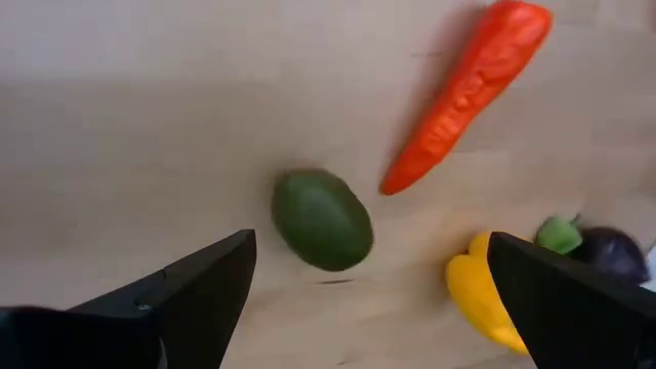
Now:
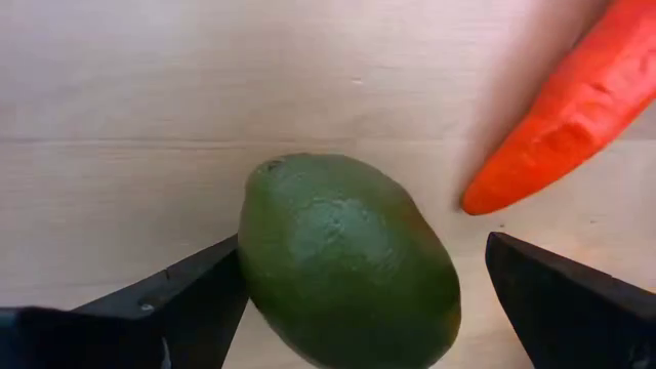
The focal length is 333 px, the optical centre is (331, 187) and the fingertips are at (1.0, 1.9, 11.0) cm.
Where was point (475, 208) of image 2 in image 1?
[387, 192]
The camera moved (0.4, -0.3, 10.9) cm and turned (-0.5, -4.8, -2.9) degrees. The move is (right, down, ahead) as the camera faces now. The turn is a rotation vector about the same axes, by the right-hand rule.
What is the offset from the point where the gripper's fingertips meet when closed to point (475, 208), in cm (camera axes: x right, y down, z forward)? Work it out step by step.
Same point in image 1: (387, 192)
Lens distortion: small
Without the rotation = (387, 192) rotated by (0.5, 4.8, 2.9) degrees = (416, 193)
Shift in x = 416 - 475 = -59 px
Pixels from centre = 416 - 331 = 85 px
Depth = (focal length * move right - pixels from centre * move ahead) / shift = (333 * 0.4 - 85 * 10.9) / (-59) = (133.2 - 926.5) / (-59) = -793.3 / (-59) = 13.4 cm
Right of the camera = (x - centre x) * depth / focal length = (475 - 331) * 13.4 / 333 = 5.8 cm
Down from the camera = (y - centre y) * depth / focal length = (208 - 187) * 13.4 / 333 = 0.8 cm
From the fingertips = (right, down, depth) - fingertips = (5.8, 0.8, 13.4) - (1.0, 1.9, 11.0) = (4.8, -1.1, 2.4) cm
If I closed now, would that point be between the fingertips? no
